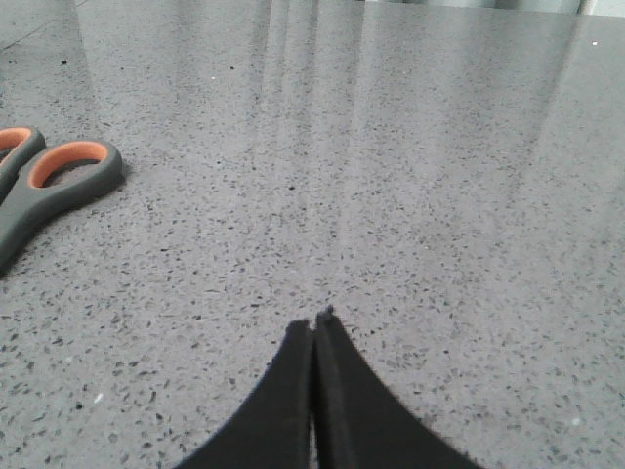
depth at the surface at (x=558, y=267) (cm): 21
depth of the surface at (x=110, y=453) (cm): 13
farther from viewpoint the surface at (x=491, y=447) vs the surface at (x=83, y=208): surface at (x=83, y=208)
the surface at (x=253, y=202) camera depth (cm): 23
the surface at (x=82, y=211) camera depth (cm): 22
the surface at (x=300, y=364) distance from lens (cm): 9
